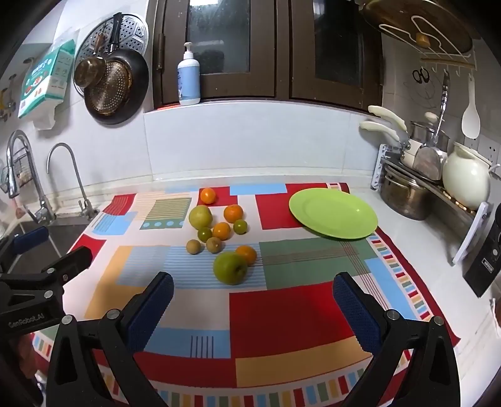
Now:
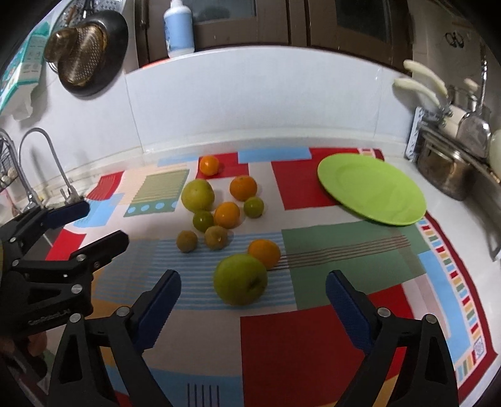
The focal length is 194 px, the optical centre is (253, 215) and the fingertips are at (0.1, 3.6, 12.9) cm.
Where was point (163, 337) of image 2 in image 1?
[176, 306]
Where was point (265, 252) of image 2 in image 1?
[247, 253]
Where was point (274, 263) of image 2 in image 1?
[253, 261]
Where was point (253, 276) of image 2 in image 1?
[238, 264]
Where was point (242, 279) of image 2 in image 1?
[231, 266]
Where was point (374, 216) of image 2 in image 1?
[330, 234]
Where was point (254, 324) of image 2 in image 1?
[238, 298]
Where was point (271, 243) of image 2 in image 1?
[251, 248]
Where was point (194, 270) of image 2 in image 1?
[198, 265]
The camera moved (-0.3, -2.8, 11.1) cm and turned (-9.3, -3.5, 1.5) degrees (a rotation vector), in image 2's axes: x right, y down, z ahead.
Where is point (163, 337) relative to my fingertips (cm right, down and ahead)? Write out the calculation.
Match in image 1: (176, 306)
Lens distortion: too large to triangulate
Estimated depth ≈ 14.8 cm
Right of the camera ≈ -8.8 cm
Down from the camera ≈ 12.0 cm
From the fingertips = (right, down, depth) - fingertips = (-8.8, 12.0, 14.8) - (0.1, 3.6, 12.9) = (-8.9, 8.4, 1.9) cm
If I closed now, would that point be between the fingertips? no
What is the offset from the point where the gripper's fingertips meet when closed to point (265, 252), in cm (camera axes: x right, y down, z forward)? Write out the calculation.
Match in image 1: (247, 253)
Lens distortion: small
Without the rotation = (247, 253) rotated by (9.3, 3.5, -1.5) degrees = (259, 221)
Disparity in y = 221 - 252 = -31 px
Pixels from centre = 221 - 215 = 6 px
Depth = (focal length × move down - pixels from centre × move ahead) / disparity = (194 × (-2.8) - 6 × 11.1) / (-31) = (-543.2 - 66.6) / (-31) = -609.8 / (-31) = 19.7 cm
Right of the camera = (x - centre x) × depth / focal length = (265 - 253) × 19.7 / 194 = 1.2 cm
Down from the camera = (y - centre y) × depth / focal length = (252 - 215) × 19.7 / 194 = 3.8 cm
From the fingertips = (right, down, depth) - fingertips = (1.2, 3.8, 19.7) - (0.1, 3.6, 12.9) = (1.1, 0.2, 6.8) cm
If I closed now, would that point be between the fingertips? no
